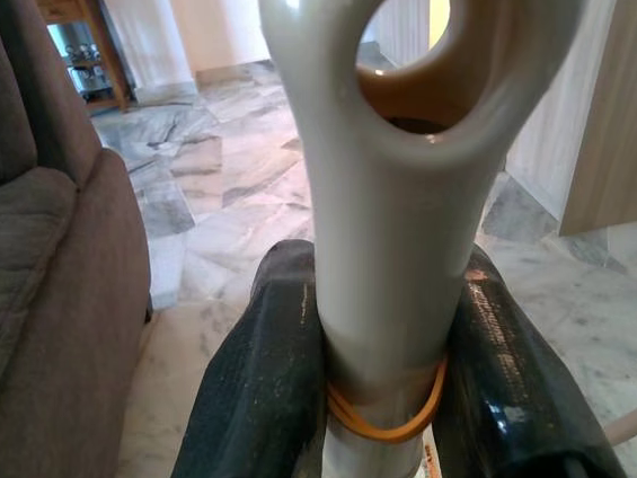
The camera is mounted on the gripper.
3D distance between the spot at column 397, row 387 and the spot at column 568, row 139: 122 cm
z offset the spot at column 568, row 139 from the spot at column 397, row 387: 103 cm
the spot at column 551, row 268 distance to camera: 112 cm
